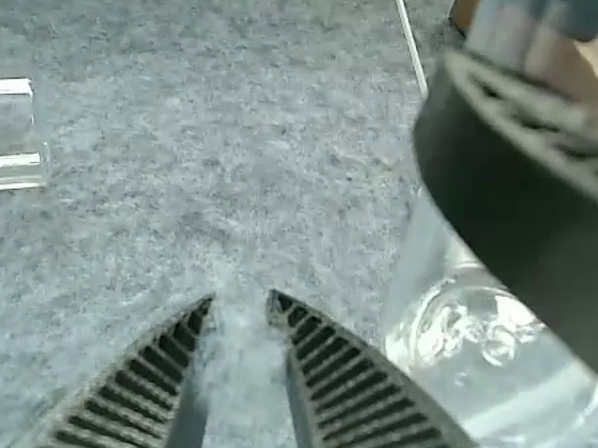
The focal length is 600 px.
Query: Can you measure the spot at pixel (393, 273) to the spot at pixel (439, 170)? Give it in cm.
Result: about 17.2 cm
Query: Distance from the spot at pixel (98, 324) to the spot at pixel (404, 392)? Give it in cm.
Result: about 12.4 cm
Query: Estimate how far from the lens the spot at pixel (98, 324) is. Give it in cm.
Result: about 19.3 cm
